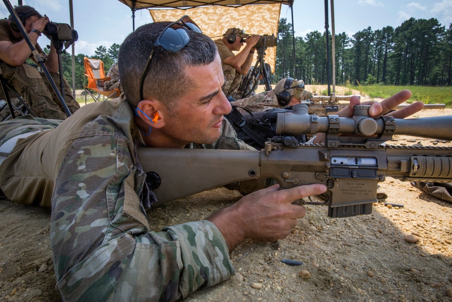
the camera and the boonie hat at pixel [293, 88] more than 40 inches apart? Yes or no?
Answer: yes
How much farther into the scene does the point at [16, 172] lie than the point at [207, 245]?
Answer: 13.0 inches
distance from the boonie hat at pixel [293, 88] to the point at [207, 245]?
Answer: 62.8 inches
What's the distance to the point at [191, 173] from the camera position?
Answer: 43.2 inches
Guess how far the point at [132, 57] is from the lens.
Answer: 41.7 inches
